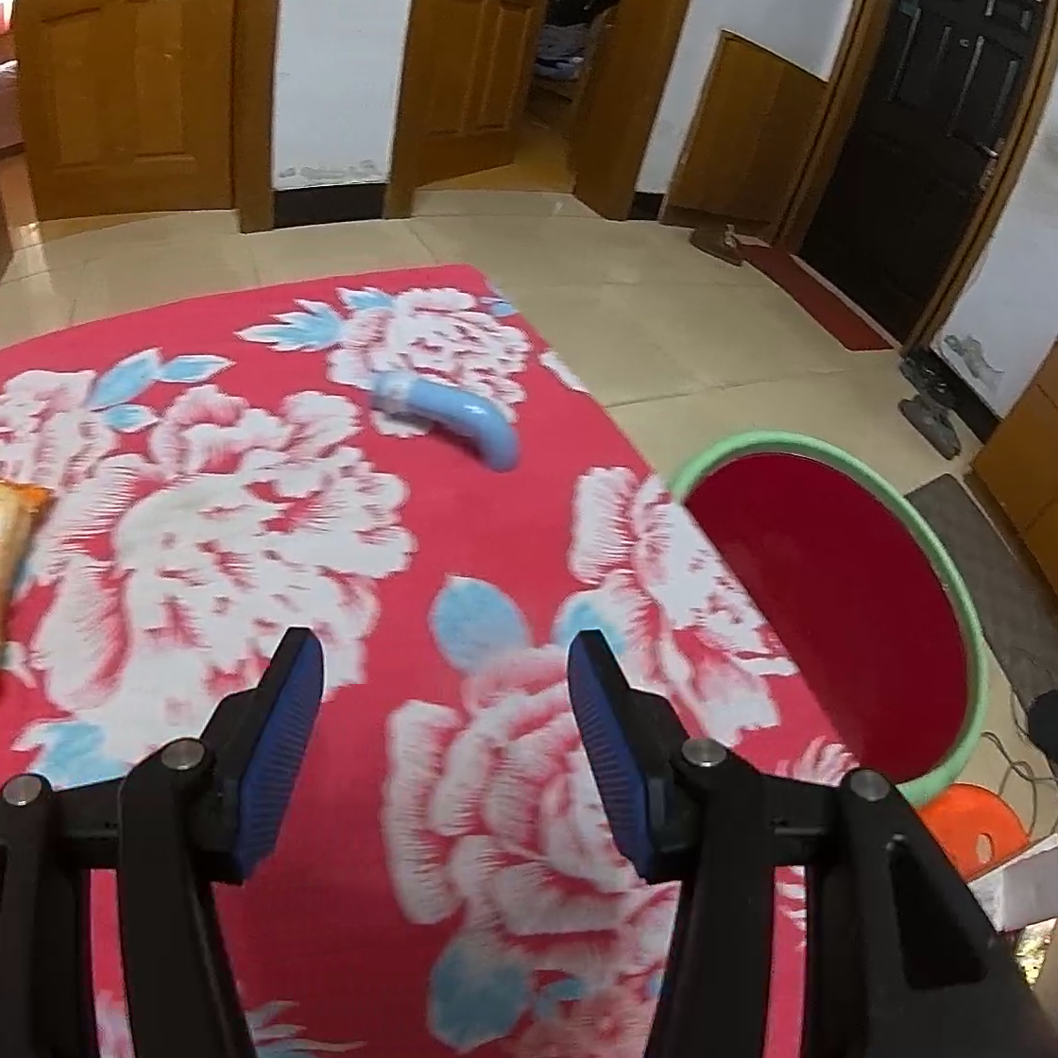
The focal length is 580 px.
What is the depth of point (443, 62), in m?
1.604
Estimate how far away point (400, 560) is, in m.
0.216
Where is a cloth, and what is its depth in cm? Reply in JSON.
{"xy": [446, 923], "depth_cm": 13.3}
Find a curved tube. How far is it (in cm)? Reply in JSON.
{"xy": [403, 394], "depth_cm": 25.3}
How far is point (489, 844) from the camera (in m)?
0.151
